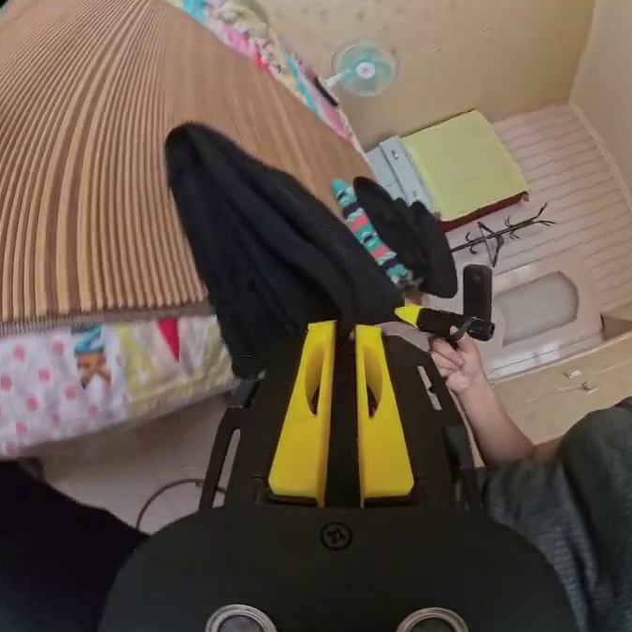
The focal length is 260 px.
Guess how far point (x=421, y=169) is from the lens. (Unit: feet) No need to be exact. Just the number.

7

Can you measure point (x=172, y=272) to point (x=421, y=169) (feet)? No need to be exact. Just the number.

9

what is distance between point (x=378, y=164) and point (x=519, y=219)
(Unit: feet) No need to be exact. Just the number.

5

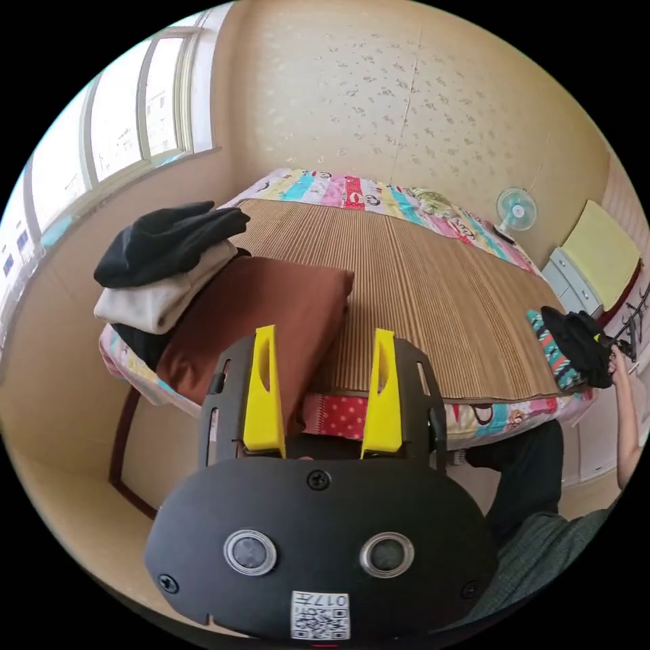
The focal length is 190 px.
Guess how far point (x=441, y=263) is from the lens. (Unit: feet) No need to be exact. Just the number.

2

Can you measure point (x=344, y=207) to point (x=441, y=263) (feet)? No need to be exact. Just the number.

2

what is distance between point (x=458, y=440) and point (x=361, y=362)
(Unit: feet) No need to be exact. Just the number.

1

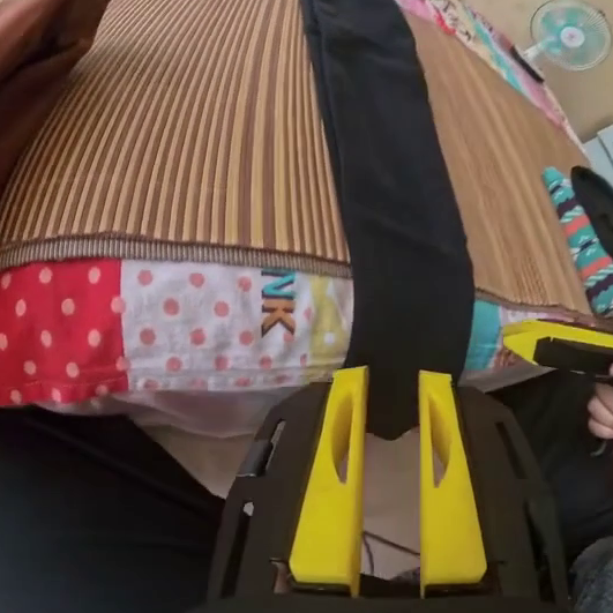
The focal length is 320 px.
Guess how far point (x=470, y=335) is from the lens. (Unit: feet) No need to be exact. Just the number.

1

Can you measure point (x=470, y=335) to point (x=578, y=161) (feet)? No need to be exact. Just the number.

4

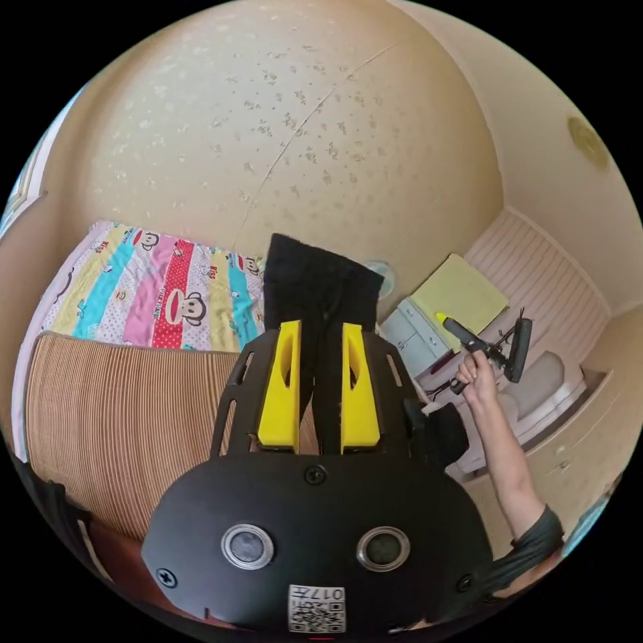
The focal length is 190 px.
Guess how far point (x=471, y=217) is from the lens. (Unit: feet) No need to be exact. Just the number.

6

Can you measure point (x=450, y=301) to point (x=281, y=173) (feet)? No need to be exact. Just the number.

8

